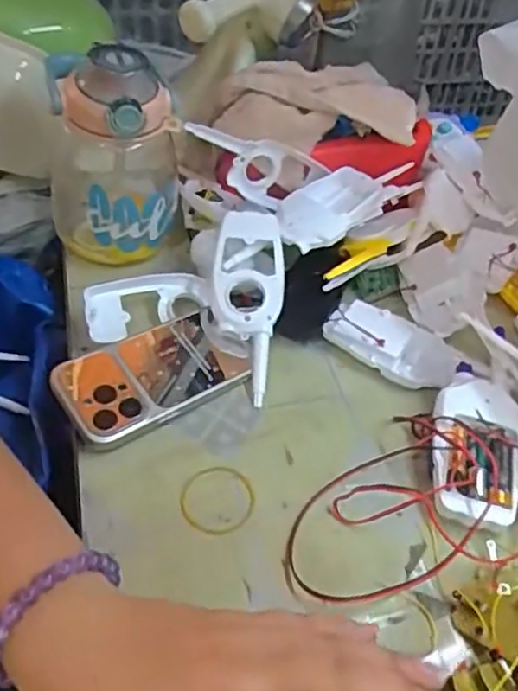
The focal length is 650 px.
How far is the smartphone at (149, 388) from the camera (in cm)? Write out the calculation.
Opposite edges: (81, 436), (246, 358)
True span across the line of sight ≈ 13.5 cm
Apparent span = √((246 - 81)² + (436 - 358)²) = 183 px
Distance = focal length × true span / apparent span = 650 × 13.5 / 183 = 48.0 cm
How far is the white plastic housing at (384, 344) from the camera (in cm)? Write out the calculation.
Opposite edges: (332, 313), (451, 381)
True span across the line of sight ≈ 11.2 cm
Apparent span = √((451 - 332)² + (381 - 313)²) = 137 px
Distance = focal length × true span / apparent span = 650 × 11.2 / 137 = 53.1 cm
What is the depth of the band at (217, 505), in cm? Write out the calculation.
Opposite edges: (179, 501), (255, 501)
True span across the line of sight ≈ 5.0 cm
Apparent span = 255 - 179 = 76 px
Distance = focal length × true span / apparent span = 650 × 5.0 / 76 = 42.8 cm
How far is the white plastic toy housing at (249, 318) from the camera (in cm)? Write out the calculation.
Opposite edges: (267, 213), (256, 408)
True span across the line of sight ≈ 15.8 cm
Apparent span = √((267 - 256)² + (408 - 213)²) = 195 px
Distance = focal length × true span / apparent span = 650 × 15.8 / 195 = 52.7 cm
